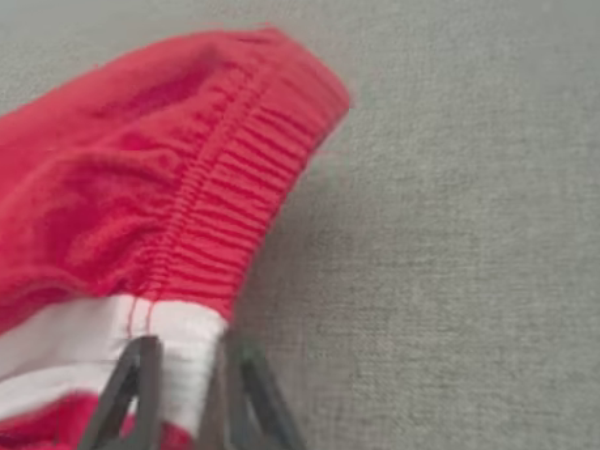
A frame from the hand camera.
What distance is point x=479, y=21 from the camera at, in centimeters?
21.3 centimeters.
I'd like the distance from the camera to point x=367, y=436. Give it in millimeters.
121 millimeters.
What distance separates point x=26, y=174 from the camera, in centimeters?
11.6 centimeters.
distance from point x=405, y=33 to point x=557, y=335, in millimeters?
122 millimeters.
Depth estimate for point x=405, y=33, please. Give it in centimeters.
21.9 centimeters.
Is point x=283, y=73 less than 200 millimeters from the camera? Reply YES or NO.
YES.
